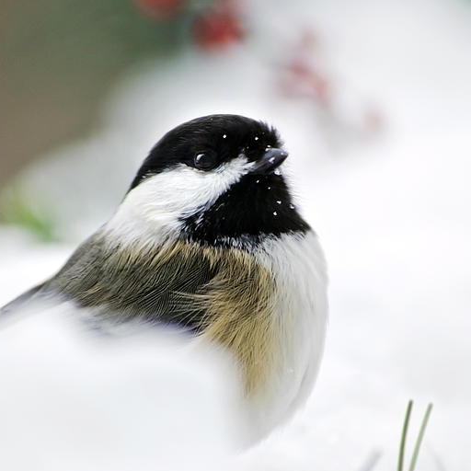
Ranking the surface at (391, 308) and the bird at (210, 260) by depth, the farther comes out as the surface at (391, 308).
The surface at (388, 321) and the bird at (210, 260) sit about 5.0 cm from each other.
The surface at (230, 199) appears at a camera distance of 22.4 cm.
